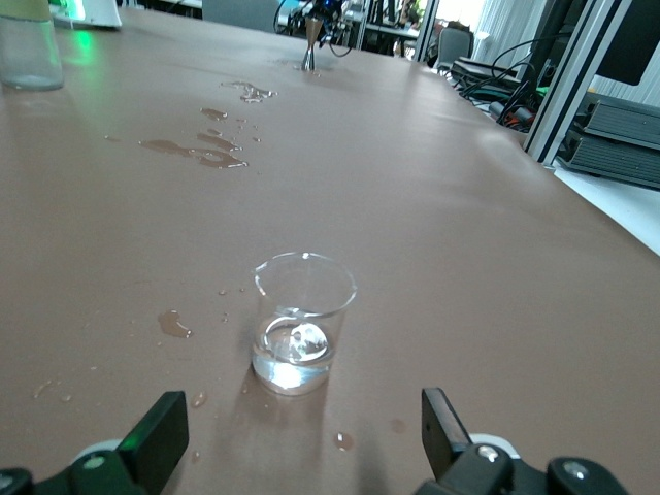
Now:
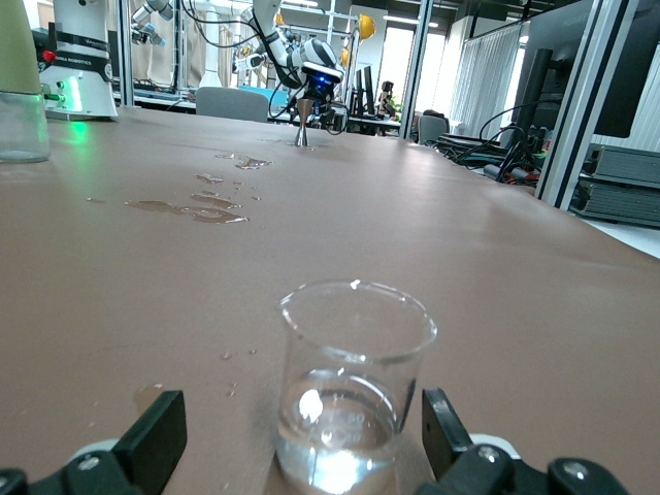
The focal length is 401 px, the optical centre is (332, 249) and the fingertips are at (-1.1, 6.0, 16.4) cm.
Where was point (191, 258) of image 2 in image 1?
[197, 204]
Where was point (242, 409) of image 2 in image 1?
[232, 331]
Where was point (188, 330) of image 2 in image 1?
[194, 270]
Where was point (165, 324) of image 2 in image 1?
[177, 264]
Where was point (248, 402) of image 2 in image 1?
[236, 327]
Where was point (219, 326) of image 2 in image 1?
[218, 268]
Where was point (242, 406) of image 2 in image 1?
[232, 329]
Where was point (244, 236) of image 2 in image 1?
[243, 183]
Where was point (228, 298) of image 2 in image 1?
[226, 244]
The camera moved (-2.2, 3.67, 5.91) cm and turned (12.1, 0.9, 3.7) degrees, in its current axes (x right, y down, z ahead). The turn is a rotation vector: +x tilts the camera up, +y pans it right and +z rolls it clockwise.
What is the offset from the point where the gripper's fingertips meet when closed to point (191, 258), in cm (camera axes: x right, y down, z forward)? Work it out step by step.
Match in image 1: (197, 204)
Lens distortion: small
Corrected for the turn = (197, 204) rotated by (-12.1, -0.9, -3.7) degrees = (190, 298)
Disparity in y = 298 - 258 = 40 px
Pixels from centre = 298 - 249 = 49 px
Depth = (focal length × move down - pixels from centre × move ahead) / disparity = (401 × 3.67 - 49 × 5.91) / 40 = (1471.67 - 289.59) / 40 = 1182.08 / 40 = 29.6 cm
Right of the camera = (x - centre x) × depth / focal length = (191 - 332) × 29.6 / 401 = -10.4 cm
Down from the camera = (y - centre y) × depth / focal length = (258 - 249) × 29.6 / 401 = 0.7 cm
From the fingertips = (right, down, depth) - fingertips = (-10.4, 0.7, 29.6) - (-1.1, 6.0, 16.4) = (-9.3, -5.3, 13.2) cm
Between the fingers? no
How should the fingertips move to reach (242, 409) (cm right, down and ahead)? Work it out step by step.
Match in image 1: (232, 331)
Lens distortion: small
Corrected for the turn = (232, 331) rotated by (-12.1, -0.9, -3.7) degrees = (227, 432)
Disparity in y = 432 - 409 = 23 px
Pixels from centre = 432 - 249 = 183 px
Depth = (focal length × move down - pixels from centre × move ahead) / disparity = (401 × 3.67 - 183 × 5.91) / 23 = (1471.67 - 1081.53) / 23 = 390.14 / 23 = 17.0 cm
Right of the camera = (x - centre x) × depth / focal length = (242 - 332) × 17.0 / 401 = -3.8 cm
Down from the camera = (y - centre y) × depth / focal length = (409 - 249) × 17.0 / 401 = 6.8 cm
From the fingertips = (right, down, depth) - fingertips = (-3.8, 6.8, 17.0) - (-1.1, 6.0, 16.4) = (-2.7, 0.8, 0.6) cm
Between the fingers? maybe
